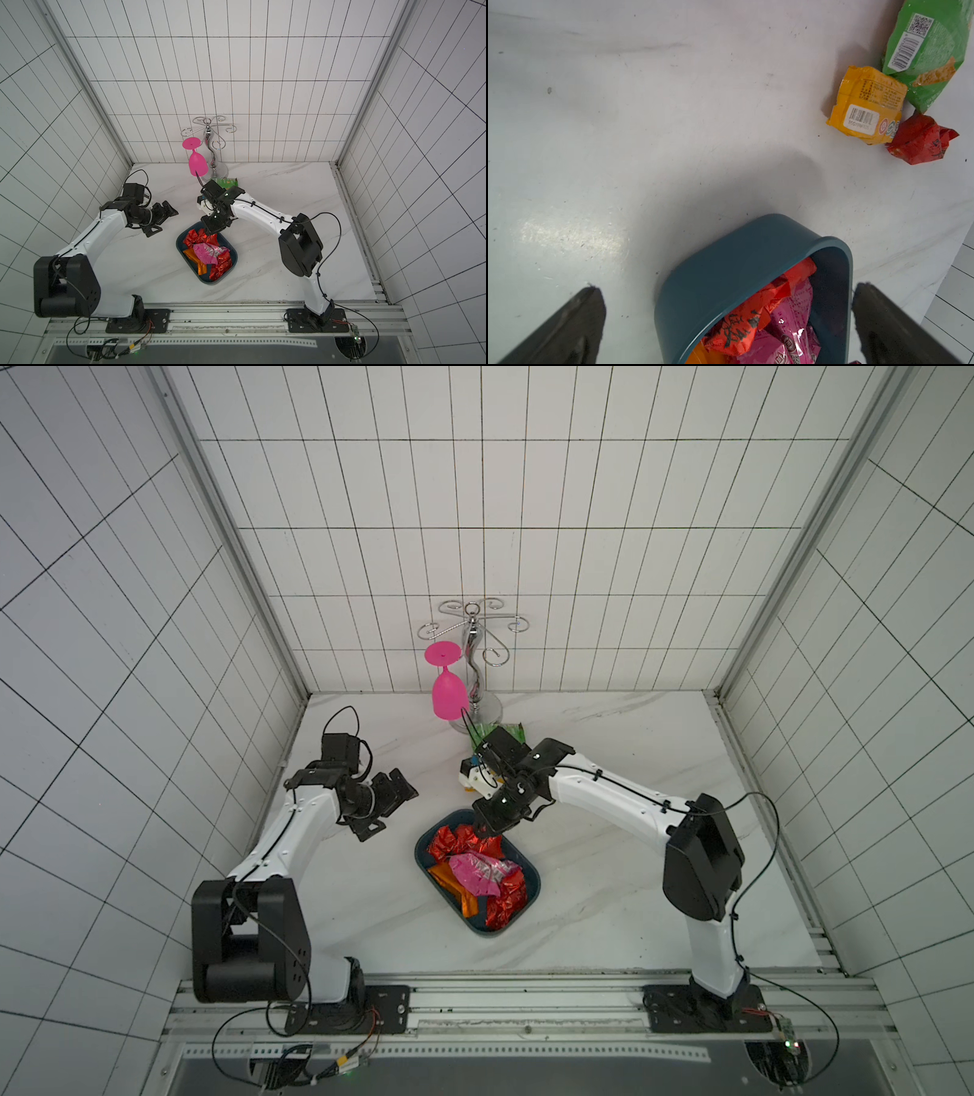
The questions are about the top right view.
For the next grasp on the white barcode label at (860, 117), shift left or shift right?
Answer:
right
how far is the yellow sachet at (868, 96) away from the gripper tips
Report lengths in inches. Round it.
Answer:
8 in
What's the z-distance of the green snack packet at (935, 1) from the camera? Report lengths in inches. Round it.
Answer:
9 in
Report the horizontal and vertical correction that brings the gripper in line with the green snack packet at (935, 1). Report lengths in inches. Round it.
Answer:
right: 7 in / up: 3 in
